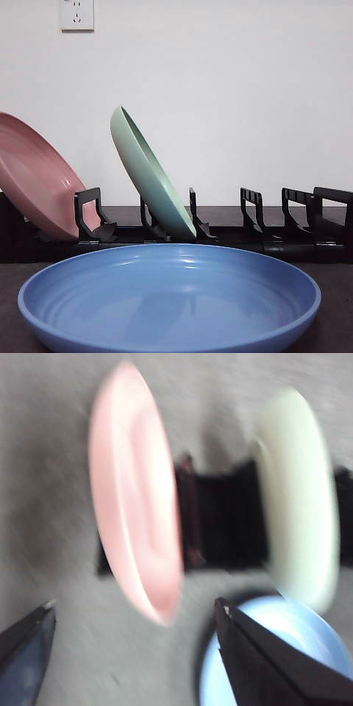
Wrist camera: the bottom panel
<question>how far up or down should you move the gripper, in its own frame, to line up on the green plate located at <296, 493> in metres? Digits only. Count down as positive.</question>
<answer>-0.010</answer>
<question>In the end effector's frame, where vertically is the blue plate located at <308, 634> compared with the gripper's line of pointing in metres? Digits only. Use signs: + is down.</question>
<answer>+0.182</answer>
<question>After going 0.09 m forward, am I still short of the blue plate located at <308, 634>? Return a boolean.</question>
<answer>True</answer>
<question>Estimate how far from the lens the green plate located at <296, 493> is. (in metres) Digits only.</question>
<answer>0.246</answer>
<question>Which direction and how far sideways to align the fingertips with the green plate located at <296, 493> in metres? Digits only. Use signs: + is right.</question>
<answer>+0.117</answer>
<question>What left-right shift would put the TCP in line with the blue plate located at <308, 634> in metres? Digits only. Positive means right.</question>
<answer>+0.202</answer>
